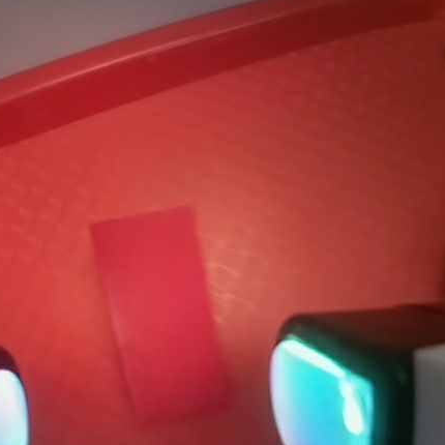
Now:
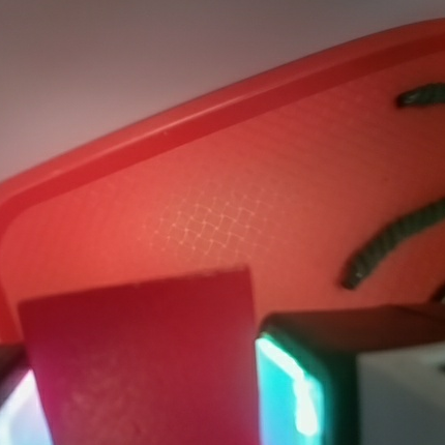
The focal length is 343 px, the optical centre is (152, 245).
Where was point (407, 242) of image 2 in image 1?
out of view
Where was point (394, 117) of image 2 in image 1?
out of view
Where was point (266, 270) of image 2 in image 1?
[330, 278]
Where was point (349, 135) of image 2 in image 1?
[408, 85]
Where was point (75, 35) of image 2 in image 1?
out of view
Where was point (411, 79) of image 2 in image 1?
out of view
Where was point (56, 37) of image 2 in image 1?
out of view
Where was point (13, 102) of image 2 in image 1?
out of view
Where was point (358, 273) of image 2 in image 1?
out of view
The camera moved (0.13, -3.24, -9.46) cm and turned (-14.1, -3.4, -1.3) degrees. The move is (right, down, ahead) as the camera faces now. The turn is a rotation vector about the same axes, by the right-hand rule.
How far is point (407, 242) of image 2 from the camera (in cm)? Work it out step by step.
Same point in image 1: out of view, so can't triangulate
Depth by eye ≈ 20.6 cm
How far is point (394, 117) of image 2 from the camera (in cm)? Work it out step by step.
Same point in image 1: out of view, so can't triangulate
Depth by eye ≈ 20.8 cm
